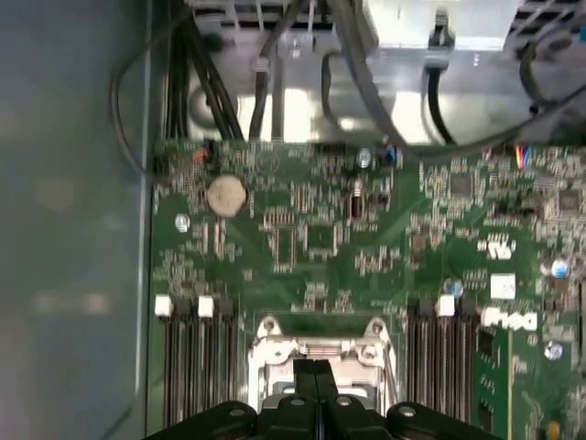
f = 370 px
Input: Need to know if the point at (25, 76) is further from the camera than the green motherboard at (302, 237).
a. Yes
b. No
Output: b
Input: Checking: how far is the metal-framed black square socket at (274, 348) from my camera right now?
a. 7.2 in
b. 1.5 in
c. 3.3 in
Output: a
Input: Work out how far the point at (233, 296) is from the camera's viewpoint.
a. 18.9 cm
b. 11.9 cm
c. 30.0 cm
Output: a
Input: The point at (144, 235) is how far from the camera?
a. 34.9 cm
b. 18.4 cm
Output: b
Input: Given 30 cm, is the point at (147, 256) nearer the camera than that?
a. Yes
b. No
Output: a
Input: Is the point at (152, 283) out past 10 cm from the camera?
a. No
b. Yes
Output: b
